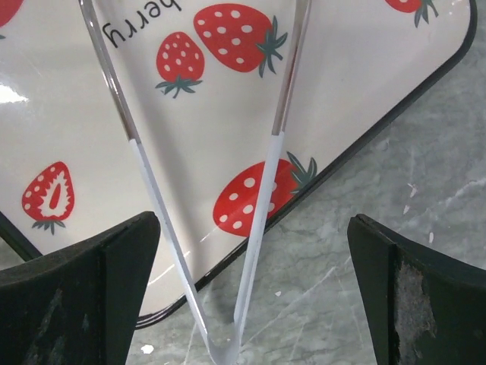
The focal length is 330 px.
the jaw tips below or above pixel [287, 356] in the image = Above.
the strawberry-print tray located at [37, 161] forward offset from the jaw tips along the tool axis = 62 mm.
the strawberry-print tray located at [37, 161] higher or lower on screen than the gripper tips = Higher.
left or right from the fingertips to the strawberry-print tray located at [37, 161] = Left.
